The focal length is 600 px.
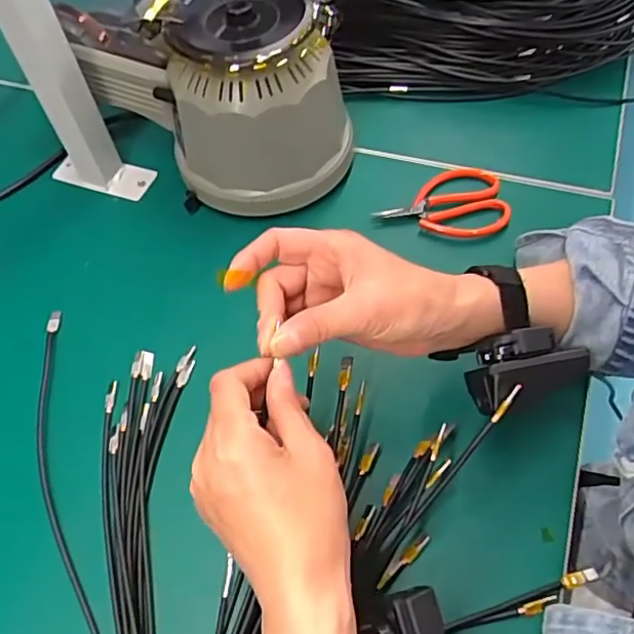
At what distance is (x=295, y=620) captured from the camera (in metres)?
0.260

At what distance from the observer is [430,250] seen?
1.720 feet

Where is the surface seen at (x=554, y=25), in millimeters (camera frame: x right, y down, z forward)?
(231, -284, 583)

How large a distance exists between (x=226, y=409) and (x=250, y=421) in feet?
0.043

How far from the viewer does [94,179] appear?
0.568 metres

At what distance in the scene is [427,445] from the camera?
40.1 cm

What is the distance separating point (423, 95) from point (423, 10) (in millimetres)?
84

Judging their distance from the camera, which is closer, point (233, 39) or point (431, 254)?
point (233, 39)

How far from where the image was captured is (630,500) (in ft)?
1.178

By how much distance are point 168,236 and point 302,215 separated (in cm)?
12.1

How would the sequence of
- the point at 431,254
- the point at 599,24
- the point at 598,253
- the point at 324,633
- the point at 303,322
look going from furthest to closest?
the point at 599,24
the point at 431,254
the point at 598,253
the point at 303,322
the point at 324,633

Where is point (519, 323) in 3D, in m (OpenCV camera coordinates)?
(0.123, 0.004, 0.364)

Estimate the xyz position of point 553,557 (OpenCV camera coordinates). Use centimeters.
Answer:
(14.8, 15.1, 37.5)

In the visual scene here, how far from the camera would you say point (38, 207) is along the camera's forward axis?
0.567 metres

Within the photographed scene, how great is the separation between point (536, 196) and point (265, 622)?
0.418 m

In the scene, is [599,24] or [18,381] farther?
[599,24]

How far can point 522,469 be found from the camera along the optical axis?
399 millimetres

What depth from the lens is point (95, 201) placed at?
0.571 metres

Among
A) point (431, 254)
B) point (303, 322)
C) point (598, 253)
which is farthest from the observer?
point (431, 254)

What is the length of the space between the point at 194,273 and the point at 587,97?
422 mm

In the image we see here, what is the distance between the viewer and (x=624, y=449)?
349 mm
